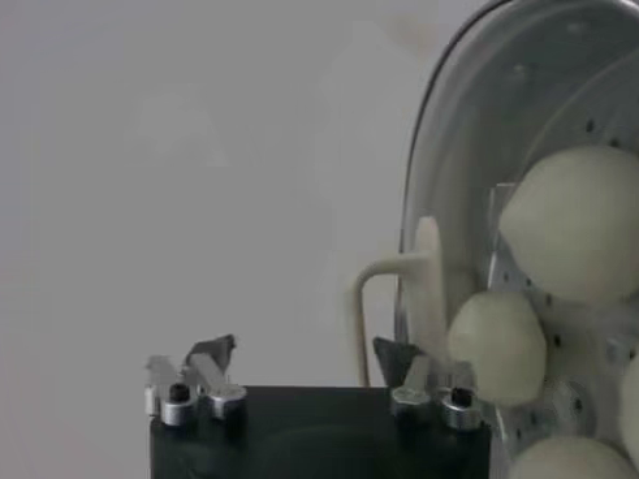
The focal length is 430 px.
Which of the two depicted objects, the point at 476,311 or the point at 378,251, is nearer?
the point at 476,311

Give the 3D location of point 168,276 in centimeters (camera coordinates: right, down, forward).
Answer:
(-18.8, 4.6, 52.1)

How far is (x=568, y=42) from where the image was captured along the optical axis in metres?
0.224

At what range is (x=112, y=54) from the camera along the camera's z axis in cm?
52.1

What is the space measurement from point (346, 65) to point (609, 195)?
1.320 feet

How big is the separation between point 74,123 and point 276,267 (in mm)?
310

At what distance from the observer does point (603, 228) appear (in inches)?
7.78

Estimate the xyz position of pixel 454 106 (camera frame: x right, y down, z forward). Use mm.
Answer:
(83, -82, 271)

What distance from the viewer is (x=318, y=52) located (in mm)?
534

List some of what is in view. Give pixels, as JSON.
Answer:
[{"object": "clear glass cover", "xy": [486, 117]}]

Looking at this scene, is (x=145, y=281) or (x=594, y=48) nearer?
(x=594, y=48)

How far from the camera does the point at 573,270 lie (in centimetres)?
20.8

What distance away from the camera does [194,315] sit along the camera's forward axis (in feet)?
1.711

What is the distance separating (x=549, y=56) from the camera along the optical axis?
0.235 m

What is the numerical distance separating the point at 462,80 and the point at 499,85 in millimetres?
21

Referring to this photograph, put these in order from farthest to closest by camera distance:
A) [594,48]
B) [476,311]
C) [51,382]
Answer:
[51,382] > [476,311] > [594,48]

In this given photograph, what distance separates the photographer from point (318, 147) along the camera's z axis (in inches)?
20.80

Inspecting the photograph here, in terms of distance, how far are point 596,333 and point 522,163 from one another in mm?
112
